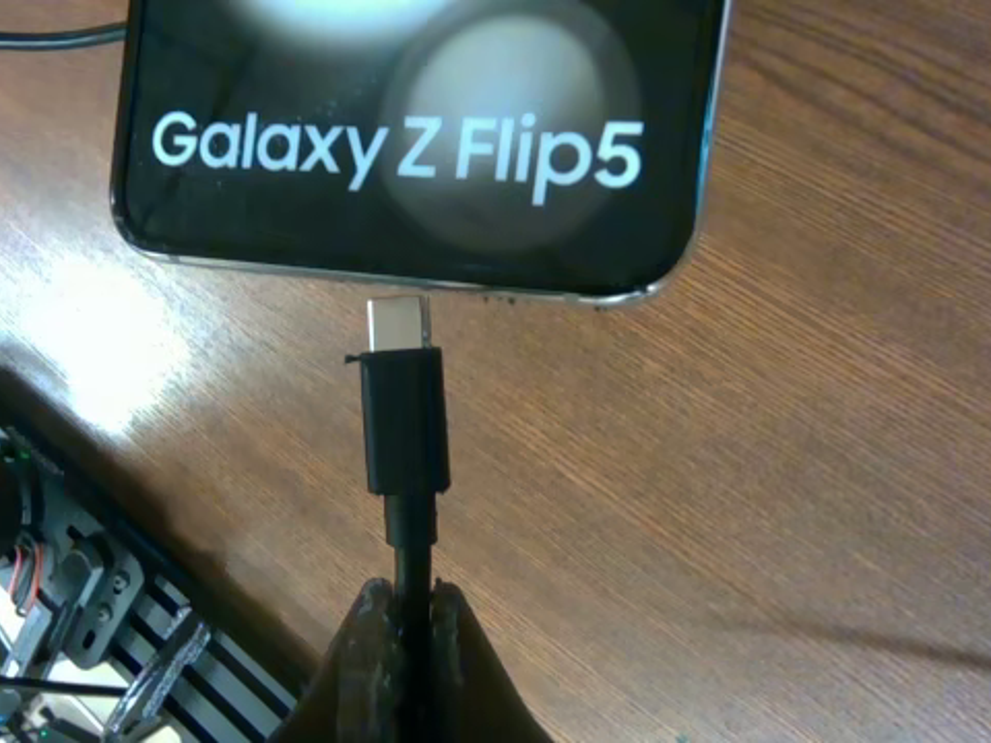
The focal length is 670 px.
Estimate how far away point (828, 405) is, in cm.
25.6
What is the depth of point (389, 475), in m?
0.088
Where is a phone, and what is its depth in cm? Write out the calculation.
Location: (430, 143)
Opposite edges: (114, 152), (707, 152)
Apparent size = 707 - 114 = 593 px
Actual size ~ 7.2 cm
Depth = focal length * actual size / apparent size = 670 * 7.2 / 593 = 8.1 cm
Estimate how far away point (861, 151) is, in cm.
25.4
